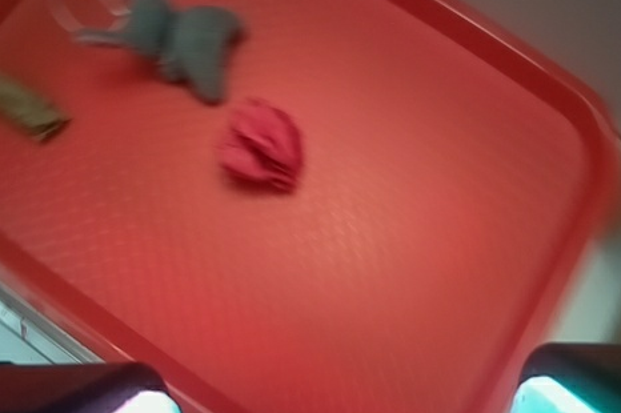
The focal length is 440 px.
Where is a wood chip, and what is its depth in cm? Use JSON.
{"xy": [23, 105], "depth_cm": 27.9}
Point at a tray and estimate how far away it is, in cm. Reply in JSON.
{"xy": [459, 213], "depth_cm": 28.9}
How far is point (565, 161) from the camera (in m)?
0.301
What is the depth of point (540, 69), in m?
0.301
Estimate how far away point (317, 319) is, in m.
0.271
